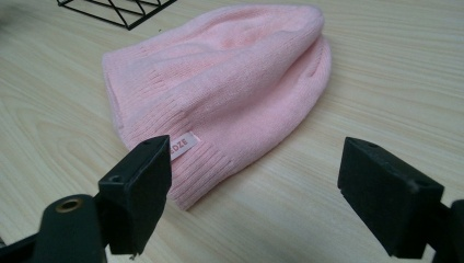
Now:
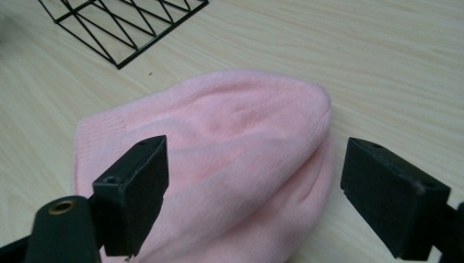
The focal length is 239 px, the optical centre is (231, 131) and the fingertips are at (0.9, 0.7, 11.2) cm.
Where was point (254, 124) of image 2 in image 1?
[261, 39]
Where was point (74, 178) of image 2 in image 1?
[109, 87]
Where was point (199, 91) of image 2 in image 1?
[213, 19]
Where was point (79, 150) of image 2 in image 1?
[108, 70]
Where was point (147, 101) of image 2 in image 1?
[165, 34]
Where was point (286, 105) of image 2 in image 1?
[286, 22]
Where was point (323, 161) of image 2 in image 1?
[322, 52]
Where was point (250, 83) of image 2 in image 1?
[254, 10]
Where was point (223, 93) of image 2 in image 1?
[233, 20]
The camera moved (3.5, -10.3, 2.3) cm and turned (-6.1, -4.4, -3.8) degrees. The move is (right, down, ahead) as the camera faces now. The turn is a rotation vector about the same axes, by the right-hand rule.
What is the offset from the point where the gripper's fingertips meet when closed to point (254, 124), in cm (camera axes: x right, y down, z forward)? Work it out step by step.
Same point in image 1: (261, 39)
Lens distortion: small
Without the rotation = (261, 39) rotated by (6.1, 4.4, 3.8) degrees = (289, 10)
Shift in y = 10 - 124 = -114 px
Pixels from centre = 10 - 131 = -121 px
Depth = (focal length * move down - pixels from centre * move ahead) / shift = (239 * (-10.3) - (-121) * 2.3) / (-114) = (-2461.7 - (-278.3)) / (-114) = -2183.4 / (-114) = 19.2 cm
Right of the camera = (x - centre x) * depth / focal length = (254 - 231) * 19.2 / 239 = 1.8 cm
Down from the camera = (y - centre y) * depth / focal length = (124 - 131) * 19.2 / 239 = -0.6 cm
From the fingertips = (right, down, depth) - fingertips = (1.8, -0.6, 19.2) - (0.9, 0.7, 11.2) = (0.9, -1.3, 8.0) cm
Between the fingers? no
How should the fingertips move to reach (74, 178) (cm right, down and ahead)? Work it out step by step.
Same point in image 1: (109, 87)
Lens distortion: small
Without the rotation = (109, 87) rotated by (6.1, 4.4, 3.8) degrees = (132, 55)
Shift in y = 55 - 178 = -123 px
Pixels from centre = 55 - 131 = -76 px
Depth = (focal length * move down - pixels from centre * move ahead) / shift = (239 * (-10.3) - (-76) * 2.3) / (-123) = (-2461.7 - (-174.8)) / (-123) = -2286.9 / (-123) = 18.6 cm
Right of the camera ~ -12.4 cm
Down from the camera ~ 3.7 cm
From the fingertips = (right, down, depth) - fingertips = (-12.4, 3.7, 18.6) - (0.9, 0.7, 11.2) = (-13.3, 3.0, 7.4) cm
Between the fingers? no
